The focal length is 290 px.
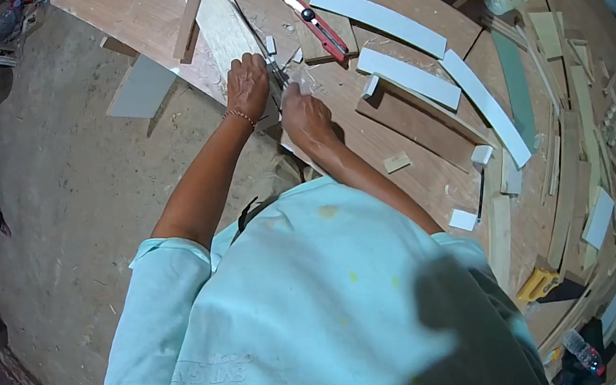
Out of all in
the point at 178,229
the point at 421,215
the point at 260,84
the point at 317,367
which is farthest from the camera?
the point at 260,84

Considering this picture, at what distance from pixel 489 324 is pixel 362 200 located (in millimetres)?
196

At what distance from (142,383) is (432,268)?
249 millimetres

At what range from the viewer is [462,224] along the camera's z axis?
530 mm

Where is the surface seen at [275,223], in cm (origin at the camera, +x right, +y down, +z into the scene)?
(-3.6, 3.4, 31.6)

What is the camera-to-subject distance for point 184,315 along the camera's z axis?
0.659 feet

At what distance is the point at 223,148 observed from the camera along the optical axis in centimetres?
34.6

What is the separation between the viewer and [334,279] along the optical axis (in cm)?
24.1

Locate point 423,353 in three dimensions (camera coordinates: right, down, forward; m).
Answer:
(0.086, 0.112, 0.172)

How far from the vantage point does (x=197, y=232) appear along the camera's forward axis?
288 millimetres

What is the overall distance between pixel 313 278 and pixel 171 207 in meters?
0.17

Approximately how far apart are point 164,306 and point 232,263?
75 mm

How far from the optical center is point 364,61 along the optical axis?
472 mm

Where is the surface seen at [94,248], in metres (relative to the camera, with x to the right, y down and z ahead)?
(-1.248, 0.318, 1.338)

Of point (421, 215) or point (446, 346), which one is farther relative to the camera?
point (421, 215)

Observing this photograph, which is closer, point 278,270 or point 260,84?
point 278,270

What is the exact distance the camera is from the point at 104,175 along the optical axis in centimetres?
130.0

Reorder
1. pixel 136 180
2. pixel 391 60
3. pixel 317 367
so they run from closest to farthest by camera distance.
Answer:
1. pixel 317 367
2. pixel 391 60
3. pixel 136 180

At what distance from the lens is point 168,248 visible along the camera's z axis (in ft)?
0.81

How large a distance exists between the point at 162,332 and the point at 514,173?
0.63 m

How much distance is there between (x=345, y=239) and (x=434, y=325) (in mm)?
122

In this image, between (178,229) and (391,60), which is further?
(391,60)

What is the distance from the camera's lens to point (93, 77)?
1.22m
